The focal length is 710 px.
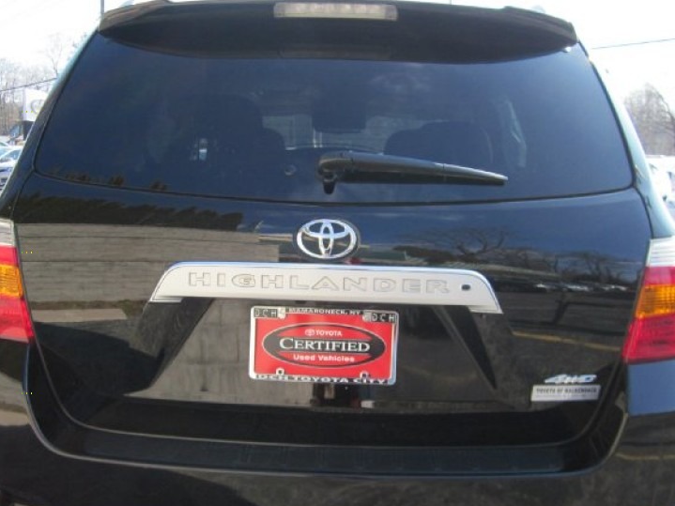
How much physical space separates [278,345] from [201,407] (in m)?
0.26

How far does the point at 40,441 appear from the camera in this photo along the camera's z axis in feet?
5.71

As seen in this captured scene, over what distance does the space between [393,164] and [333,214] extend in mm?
203

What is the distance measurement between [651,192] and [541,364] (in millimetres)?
558

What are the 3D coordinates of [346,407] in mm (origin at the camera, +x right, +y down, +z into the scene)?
(24, 391, 1775)

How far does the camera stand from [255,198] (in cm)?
178

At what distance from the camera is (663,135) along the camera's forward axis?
67690 mm

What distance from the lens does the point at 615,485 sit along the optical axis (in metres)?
1.72

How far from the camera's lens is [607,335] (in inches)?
69.9

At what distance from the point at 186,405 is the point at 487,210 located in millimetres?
902

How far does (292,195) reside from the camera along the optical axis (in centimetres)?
178

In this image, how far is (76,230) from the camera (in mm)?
1794

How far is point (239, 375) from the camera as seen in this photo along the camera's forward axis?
1.76m

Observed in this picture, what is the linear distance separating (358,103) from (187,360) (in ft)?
2.76

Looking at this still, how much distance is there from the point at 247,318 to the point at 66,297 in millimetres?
481

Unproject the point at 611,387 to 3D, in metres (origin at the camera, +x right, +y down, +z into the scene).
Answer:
(0.68, 0.34, 1.78)

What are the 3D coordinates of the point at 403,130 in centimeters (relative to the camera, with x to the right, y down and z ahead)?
(18, -33, 194)

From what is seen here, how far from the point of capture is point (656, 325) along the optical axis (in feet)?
5.90
